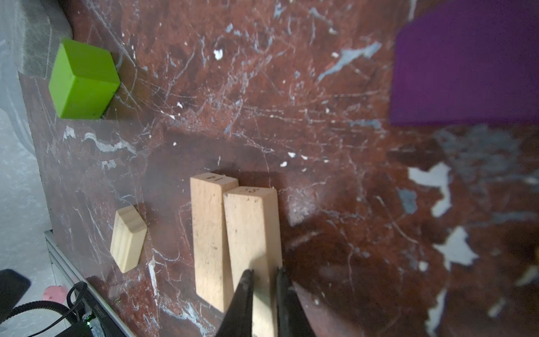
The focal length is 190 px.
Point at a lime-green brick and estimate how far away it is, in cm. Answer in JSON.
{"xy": [85, 80], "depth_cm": 14.0}
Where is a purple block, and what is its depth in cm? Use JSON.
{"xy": [466, 68], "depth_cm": 4.6}
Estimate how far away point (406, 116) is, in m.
0.061
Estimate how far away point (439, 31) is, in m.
0.051
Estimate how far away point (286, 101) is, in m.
0.087
